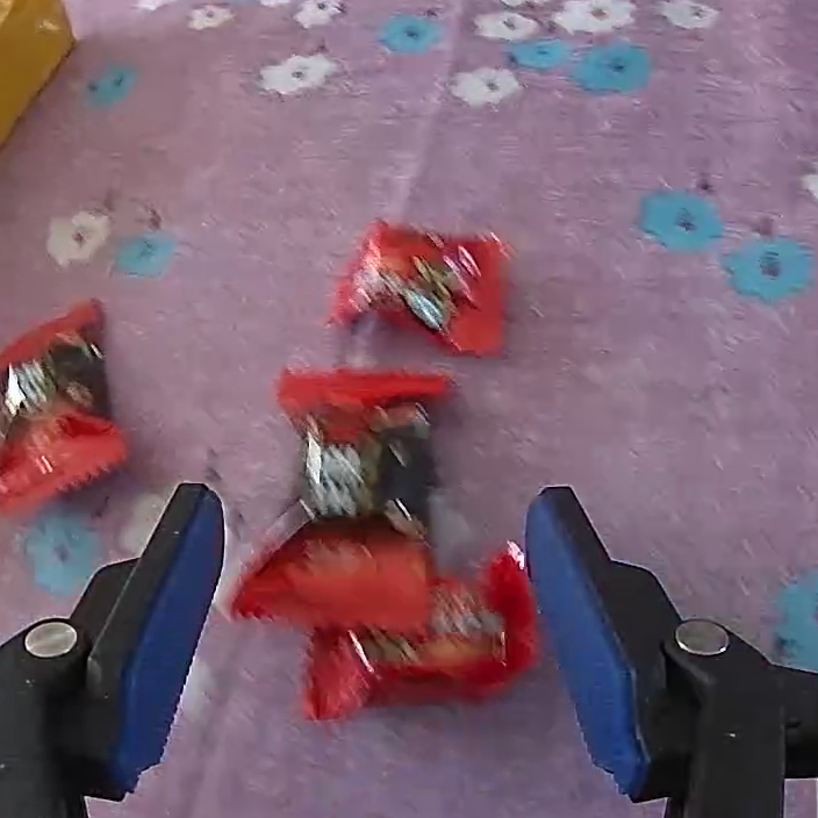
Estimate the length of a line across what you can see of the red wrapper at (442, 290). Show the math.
Physical size ≈ 4.0 cm
Opposite edges: (340, 278), (505, 298)
Apparent size = √((505 - 340)² + (298 - 278)²) = 166 px
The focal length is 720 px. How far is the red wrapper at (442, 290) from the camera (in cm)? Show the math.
Distance = focal length × physical size / apparent size = 720 × 4.0 / 166 = 17.3 cm
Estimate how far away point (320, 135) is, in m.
0.218
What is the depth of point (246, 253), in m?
0.196
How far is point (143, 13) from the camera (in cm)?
30.2
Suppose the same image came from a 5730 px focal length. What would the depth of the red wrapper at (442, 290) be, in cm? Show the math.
Distance = focal length × physical size / apparent size = 5730 × 4.0 / 166 = 138.1 cm
